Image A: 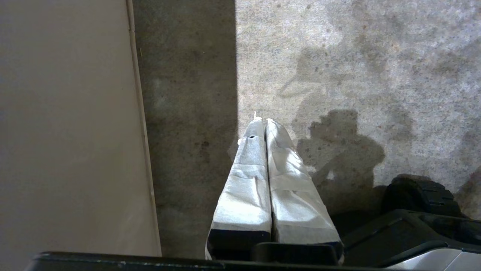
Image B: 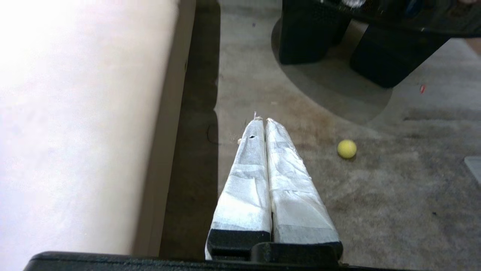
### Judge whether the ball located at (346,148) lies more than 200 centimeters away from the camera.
no

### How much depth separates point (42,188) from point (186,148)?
Just about 56.2 centimeters.

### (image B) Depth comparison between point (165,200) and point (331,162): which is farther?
Point (331,162), I'd say.

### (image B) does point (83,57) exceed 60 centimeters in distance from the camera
no

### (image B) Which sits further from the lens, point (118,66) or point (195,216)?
Point (195,216).

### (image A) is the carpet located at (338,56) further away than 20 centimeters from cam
yes

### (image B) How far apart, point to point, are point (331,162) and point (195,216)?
Roughly 51.6 centimeters.

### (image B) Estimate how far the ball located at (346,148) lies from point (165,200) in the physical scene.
Best guess: 64.0 centimeters.

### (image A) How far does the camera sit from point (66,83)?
Around 18.7 centimeters.

